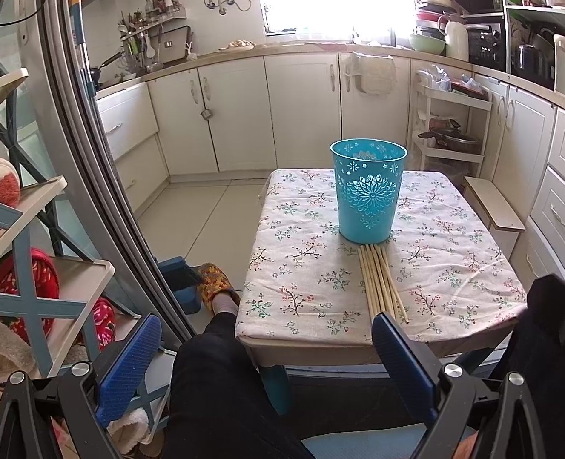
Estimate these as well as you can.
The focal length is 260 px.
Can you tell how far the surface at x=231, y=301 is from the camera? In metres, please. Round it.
0.75 metres

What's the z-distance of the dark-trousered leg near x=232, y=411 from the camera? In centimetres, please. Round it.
24 centimetres

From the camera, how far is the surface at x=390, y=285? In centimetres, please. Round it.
37 centimetres

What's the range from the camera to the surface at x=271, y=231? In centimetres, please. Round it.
50 centimetres

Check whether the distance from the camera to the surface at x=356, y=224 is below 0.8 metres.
Yes

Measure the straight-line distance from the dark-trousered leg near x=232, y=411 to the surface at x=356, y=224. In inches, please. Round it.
13 inches

